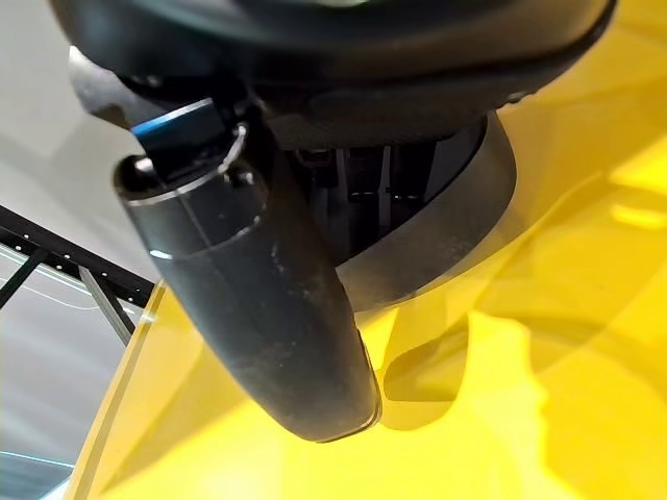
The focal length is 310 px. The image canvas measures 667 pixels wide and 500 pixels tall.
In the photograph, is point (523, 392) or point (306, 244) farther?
point (523, 392)

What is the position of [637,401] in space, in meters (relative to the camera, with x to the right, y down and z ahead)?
(0.084, 0.039, 0.085)

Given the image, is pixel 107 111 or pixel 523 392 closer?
pixel 107 111

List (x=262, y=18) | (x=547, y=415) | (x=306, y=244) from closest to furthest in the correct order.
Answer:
1. (x=262, y=18)
2. (x=306, y=244)
3. (x=547, y=415)

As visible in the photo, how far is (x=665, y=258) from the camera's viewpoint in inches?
3.89

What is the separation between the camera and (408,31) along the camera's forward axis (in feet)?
0.14

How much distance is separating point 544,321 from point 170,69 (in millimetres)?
129

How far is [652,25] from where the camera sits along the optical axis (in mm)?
151

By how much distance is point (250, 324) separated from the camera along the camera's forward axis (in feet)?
0.22

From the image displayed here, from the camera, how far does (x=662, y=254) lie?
100mm

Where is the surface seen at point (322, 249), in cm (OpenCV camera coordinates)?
(-0.2, -0.3, 7.5)

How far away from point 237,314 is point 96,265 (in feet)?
2.25

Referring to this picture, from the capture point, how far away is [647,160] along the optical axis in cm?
12.1

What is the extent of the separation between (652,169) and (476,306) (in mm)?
84

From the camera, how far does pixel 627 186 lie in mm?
120

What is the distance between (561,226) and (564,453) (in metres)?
0.08

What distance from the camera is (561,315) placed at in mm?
109

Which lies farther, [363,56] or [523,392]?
[523,392]

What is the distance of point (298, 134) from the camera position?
62 mm

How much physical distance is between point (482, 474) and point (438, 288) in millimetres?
66

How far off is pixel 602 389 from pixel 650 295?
0.03 meters

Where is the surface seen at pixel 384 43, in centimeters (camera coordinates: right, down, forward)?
(0.7, -3.0, 4.4)

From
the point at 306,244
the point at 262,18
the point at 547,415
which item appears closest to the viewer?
the point at 262,18
